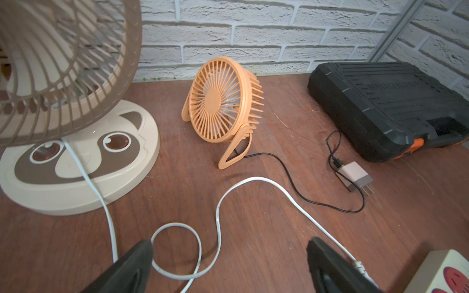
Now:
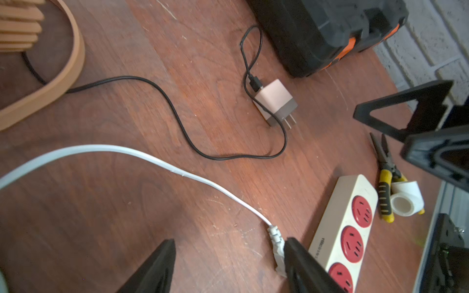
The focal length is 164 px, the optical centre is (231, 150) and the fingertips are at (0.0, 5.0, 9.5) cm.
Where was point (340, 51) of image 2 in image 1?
[408, 147]
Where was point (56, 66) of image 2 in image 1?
[241, 147]
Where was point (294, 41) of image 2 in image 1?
[366, 139]
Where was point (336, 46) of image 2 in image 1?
[402, 144]
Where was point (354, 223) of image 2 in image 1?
[449, 290]
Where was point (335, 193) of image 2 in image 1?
[425, 262]
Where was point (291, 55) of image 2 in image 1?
[365, 147]
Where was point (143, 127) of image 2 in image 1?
[272, 177]
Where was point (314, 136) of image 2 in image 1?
[393, 207]
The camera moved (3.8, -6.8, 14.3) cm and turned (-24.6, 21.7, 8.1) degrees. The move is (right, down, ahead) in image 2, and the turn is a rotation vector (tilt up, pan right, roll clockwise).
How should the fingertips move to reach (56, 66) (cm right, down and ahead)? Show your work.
Match in image 1: (241, 147)
Lens distortion: small
Without the rotation = (241, 147) rotated by (24.6, -21.7, -8.1) degrees = (167, 71)
Parallax in x = 167 − 56 = 111 px
Pixels from centre = 167 − 231 = -64 px
Depth = (focal length × move right − pixels from centre × move ahead) / parallax = (164 × 3.8 − (-64) × 14.3) / 111 = (623.2 − (-915.2)) / 111 = 1538.4 / 111 = 13.9 cm
Right of the camera ≈ -14.8 cm
Down from the camera ≈ -6.7 cm
From the fingertips = (right, down, depth) − fingertips = (-14.8, -6.7, 13.9) − (0.0, 5.0, 9.5) = (-14.8, -11.7, 4.4) cm
Would the fingertips close on that exact spot? no
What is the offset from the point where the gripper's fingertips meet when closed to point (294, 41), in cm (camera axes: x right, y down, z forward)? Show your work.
Match in image 1: (366, 139)
Lens distortion: small, but non-square pixels can throw off triangulation
Depth ≈ 21.9 cm
Right of the camera ≈ 8.4 cm
Down from the camera ≈ -13.6 cm
From the fingertips = (right, down, depth) − fingertips = (8.4, -13.6, 21.9) − (0.0, 5.0, 9.5) = (8.4, -18.6, 12.4) cm
Would the fingertips close on that exact spot? no
